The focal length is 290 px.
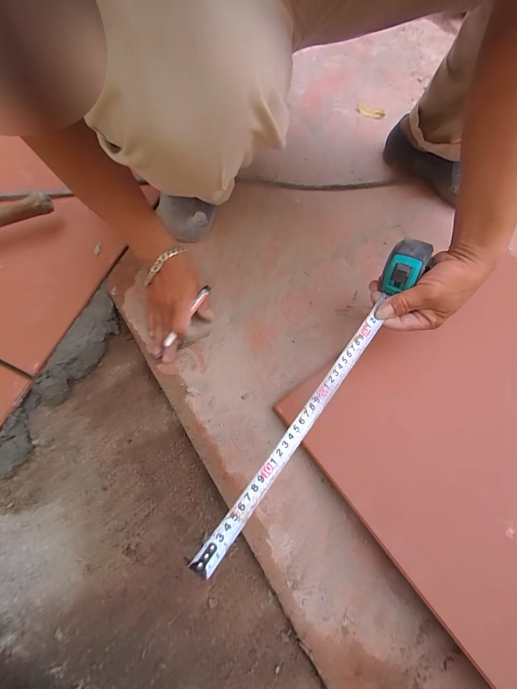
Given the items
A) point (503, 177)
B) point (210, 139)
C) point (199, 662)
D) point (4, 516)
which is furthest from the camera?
point (4, 516)

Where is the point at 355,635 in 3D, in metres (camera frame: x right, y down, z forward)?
(0.119, 0.358, 0.358)

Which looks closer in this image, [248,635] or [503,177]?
[503,177]

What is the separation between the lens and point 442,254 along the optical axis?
353mm

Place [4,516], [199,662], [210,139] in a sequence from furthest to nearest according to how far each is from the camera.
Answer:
[4,516] > [199,662] > [210,139]

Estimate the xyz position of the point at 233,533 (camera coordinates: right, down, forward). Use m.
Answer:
(-0.022, 0.169, 0.259)

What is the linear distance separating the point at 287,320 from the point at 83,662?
0.521 metres

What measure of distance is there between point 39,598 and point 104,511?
11.9 cm

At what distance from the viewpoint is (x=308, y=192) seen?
554mm

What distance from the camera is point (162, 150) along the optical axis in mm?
189

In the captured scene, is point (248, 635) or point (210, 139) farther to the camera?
point (248, 635)

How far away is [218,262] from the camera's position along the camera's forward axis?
503 mm

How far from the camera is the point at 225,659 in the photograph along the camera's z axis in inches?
14.24

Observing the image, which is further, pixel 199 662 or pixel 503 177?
pixel 199 662

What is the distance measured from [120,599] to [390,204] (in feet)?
2.499

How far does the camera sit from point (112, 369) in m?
0.474

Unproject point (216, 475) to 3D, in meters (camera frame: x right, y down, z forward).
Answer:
(-0.058, 0.181, 0.404)

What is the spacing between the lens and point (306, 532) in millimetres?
388

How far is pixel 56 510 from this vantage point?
0.406m

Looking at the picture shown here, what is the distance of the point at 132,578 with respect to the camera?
387 mm

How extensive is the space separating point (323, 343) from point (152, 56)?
0.384 m

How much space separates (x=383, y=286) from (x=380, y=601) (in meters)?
0.402

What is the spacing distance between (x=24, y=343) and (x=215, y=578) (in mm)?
478
